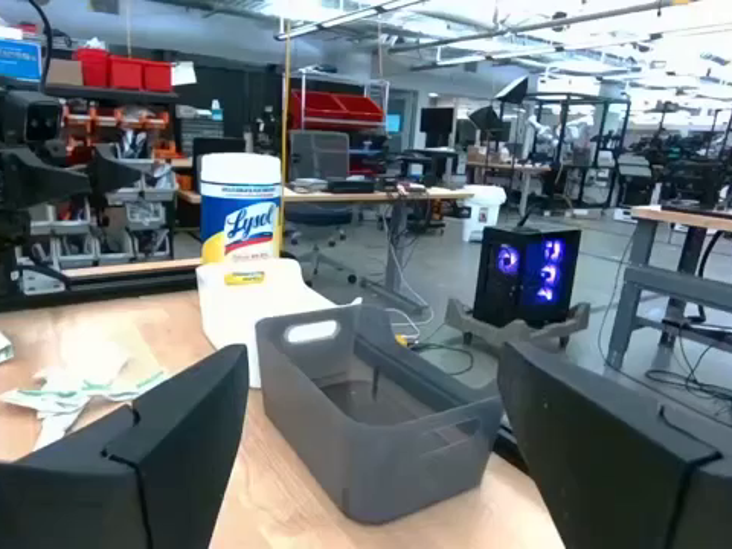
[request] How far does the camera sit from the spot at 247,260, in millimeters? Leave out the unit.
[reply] 631
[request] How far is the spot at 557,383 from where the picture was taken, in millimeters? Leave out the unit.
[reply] 85
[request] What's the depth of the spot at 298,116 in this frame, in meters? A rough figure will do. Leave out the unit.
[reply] 4.99
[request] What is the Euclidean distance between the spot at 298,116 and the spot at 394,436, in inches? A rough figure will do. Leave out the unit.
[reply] 199
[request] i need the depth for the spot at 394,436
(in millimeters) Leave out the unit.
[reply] 301
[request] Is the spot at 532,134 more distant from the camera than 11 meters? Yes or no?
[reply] No.
